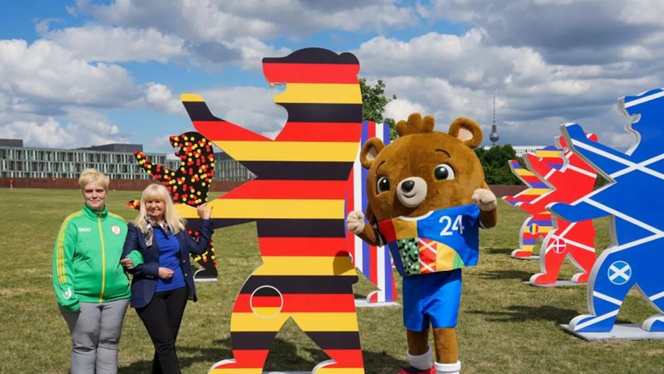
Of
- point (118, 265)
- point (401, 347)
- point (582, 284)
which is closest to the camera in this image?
point (118, 265)

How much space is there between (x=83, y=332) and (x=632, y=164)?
5419 millimetres

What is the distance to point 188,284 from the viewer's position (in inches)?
175

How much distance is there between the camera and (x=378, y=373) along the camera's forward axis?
17.6 ft

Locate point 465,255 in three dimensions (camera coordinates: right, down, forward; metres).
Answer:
(0.97, 0.50, 4.50)

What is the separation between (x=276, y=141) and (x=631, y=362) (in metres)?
3.88

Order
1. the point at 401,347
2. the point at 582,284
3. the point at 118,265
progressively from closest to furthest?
the point at 118,265, the point at 401,347, the point at 582,284

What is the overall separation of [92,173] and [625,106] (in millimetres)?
5350

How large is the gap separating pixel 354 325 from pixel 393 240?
2.43 feet

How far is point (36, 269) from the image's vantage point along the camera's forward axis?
1151 cm

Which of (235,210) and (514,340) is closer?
(235,210)

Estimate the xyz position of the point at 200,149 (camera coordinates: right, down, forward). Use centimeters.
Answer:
(-225, -63, 1055)

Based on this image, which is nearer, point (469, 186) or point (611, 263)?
point (469, 186)

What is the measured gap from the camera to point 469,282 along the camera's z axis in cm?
1039

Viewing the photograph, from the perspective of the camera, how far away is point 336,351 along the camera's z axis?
15.6 feet

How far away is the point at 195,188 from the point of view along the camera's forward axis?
34.4ft

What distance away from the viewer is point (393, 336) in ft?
21.9

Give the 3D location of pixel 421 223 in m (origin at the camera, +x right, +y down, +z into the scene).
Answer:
(0.65, 0.27, 4.48)

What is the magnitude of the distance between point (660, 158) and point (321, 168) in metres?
3.84

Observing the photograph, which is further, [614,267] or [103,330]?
[614,267]

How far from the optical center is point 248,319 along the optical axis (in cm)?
475

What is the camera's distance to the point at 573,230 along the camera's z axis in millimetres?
10023

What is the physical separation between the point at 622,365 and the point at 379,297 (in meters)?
3.44
